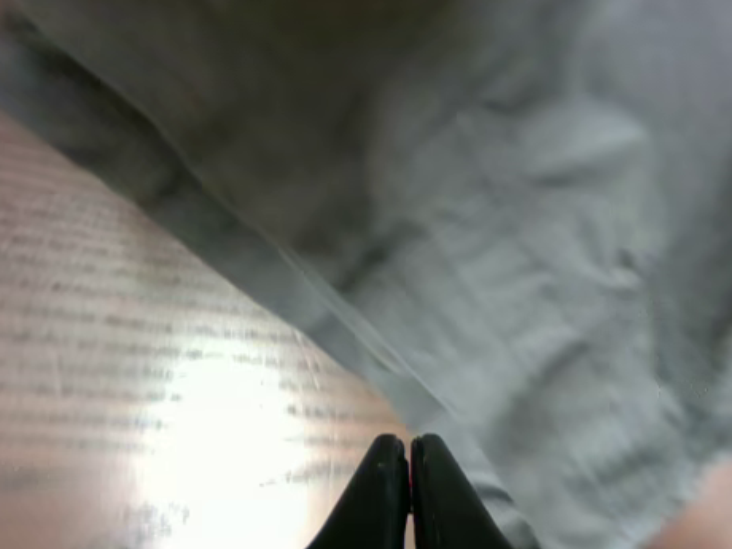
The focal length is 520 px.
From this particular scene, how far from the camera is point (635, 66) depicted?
0.157 meters

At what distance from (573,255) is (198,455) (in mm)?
137

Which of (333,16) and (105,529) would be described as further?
(105,529)

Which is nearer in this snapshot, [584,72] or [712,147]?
[584,72]

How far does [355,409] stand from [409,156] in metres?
0.080

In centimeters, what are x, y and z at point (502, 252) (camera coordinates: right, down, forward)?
(4.5, -0.7, 16.8)

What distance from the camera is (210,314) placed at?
142 mm

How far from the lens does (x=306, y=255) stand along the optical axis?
5.74 inches

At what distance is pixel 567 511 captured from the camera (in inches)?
8.54

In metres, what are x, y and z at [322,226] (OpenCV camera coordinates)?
(-0.012, -0.013, 0.145)

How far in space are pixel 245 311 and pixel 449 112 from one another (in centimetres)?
8.0

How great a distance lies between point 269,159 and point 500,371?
0.354 ft

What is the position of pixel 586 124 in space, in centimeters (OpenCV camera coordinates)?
(7.1, -4.8, 16.0)

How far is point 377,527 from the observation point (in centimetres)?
6.2

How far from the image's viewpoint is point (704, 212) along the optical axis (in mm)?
190

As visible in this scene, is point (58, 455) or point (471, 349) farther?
point (471, 349)

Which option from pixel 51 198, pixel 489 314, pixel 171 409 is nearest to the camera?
pixel 51 198

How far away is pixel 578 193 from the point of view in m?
0.169

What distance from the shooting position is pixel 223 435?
0.155 metres

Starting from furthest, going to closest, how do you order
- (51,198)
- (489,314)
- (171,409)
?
(489,314) > (171,409) > (51,198)

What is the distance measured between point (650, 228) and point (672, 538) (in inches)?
6.61

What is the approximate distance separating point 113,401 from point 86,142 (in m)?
0.067

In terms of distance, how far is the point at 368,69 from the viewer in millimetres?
136
